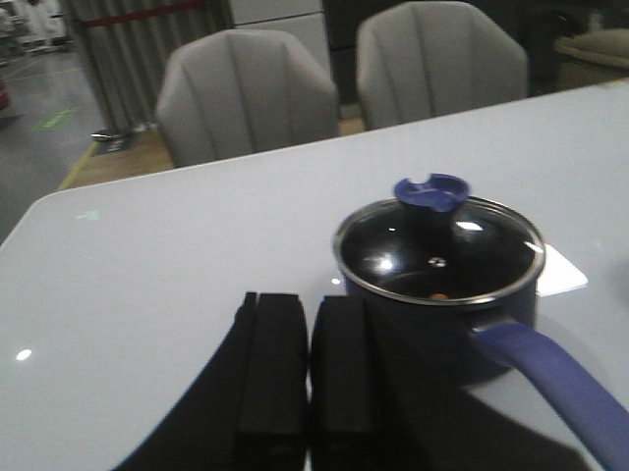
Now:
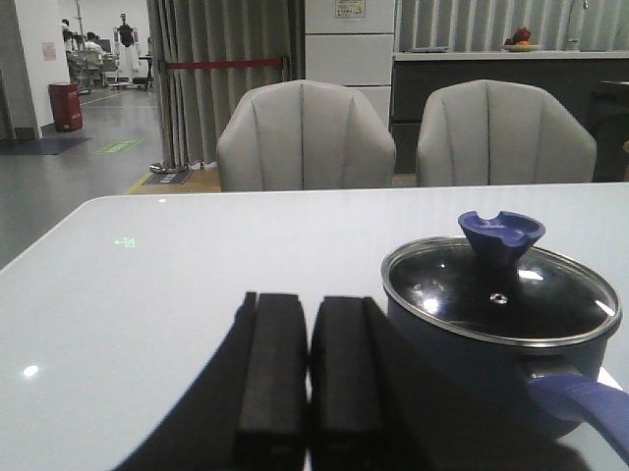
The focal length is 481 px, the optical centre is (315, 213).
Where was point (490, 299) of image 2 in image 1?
[430, 263]
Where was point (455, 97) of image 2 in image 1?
[387, 26]
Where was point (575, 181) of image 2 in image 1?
[510, 96]
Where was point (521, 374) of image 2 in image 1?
[464, 329]
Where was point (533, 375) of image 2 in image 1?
[474, 329]
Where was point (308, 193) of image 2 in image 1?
[258, 157]
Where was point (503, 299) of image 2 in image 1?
[441, 262]
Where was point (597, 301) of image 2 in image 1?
[526, 242]
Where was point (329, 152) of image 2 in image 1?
[272, 103]
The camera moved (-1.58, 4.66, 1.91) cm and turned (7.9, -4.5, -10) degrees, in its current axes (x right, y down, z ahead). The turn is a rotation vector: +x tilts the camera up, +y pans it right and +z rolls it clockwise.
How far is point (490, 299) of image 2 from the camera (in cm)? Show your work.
In image 1: (430, 263)
Lens distortion: small
Corrected for the turn = (430, 263) rotated by (-7.9, 4.5, 10) degrees = (457, 357)
Parallax in y = 357 - 299 = 58 px
Pixels from centre = 357 - 213 = 144 px
Depth = (focal length * move down - pixels from centre * move ahead) / parallax = (481 * 4.66 - 144 * 1.91) / 58 = (2241.46 - 275.04) / 58 = 1966.42 / 58 = 33.9 cm
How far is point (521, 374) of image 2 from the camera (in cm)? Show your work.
In image 1: (464, 329)
Lens distortion: small
Corrected for the turn = (464, 329) rotated by (-7.9, 4.5, 10) degrees = (484, 436)
Parallax in y = 436 - 374 = 62 px
Pixels from centre = 436 - 213 = 223 px
Depth = (focal length * move down - pixels from centre * move ahead) / parallax = (481 * 4.66 - 223 * 1.91) / 62 = (2241.46 - 425.93) / 62 = 1815.53 / 62 = 29.3 cm
